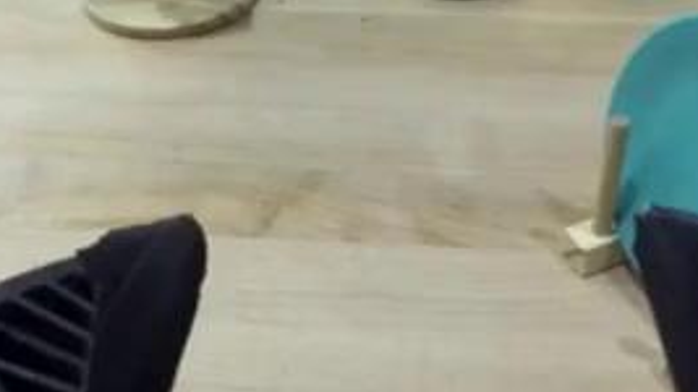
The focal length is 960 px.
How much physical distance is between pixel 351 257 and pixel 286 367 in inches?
2.37

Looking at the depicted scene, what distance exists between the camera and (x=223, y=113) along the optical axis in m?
0.476

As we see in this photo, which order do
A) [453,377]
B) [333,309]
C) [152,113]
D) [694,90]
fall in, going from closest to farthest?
[694,90]
[453,377]
[333,309]
[152,113]

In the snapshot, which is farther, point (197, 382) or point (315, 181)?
point (315, 181)

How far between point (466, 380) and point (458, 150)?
132 mm

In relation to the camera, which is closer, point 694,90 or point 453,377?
point 694,90

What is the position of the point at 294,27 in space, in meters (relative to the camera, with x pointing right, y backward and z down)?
(-0.030, -0.534, -0.094)

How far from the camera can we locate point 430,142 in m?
0.454

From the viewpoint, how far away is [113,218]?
1.391 feet

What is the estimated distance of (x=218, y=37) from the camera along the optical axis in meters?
0.528

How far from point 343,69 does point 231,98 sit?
2.39 inches

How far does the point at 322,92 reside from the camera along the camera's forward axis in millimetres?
486

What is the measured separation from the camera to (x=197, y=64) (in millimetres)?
511

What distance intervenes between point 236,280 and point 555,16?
0.253 m

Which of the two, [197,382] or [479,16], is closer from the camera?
[197,382]

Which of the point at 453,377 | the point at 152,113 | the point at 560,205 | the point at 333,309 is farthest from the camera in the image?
the point at 152,113

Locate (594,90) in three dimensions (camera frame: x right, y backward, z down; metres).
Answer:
(0.125, -0.479, -0.054)

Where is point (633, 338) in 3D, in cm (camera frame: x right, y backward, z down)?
(10.9, -36.0, 5.4)

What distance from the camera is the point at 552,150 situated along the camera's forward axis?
0.445m

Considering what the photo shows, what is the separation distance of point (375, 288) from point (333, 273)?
2.0 cm

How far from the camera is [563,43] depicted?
513mm

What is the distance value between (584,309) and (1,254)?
24.1 cm

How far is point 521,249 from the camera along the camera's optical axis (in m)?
0.397
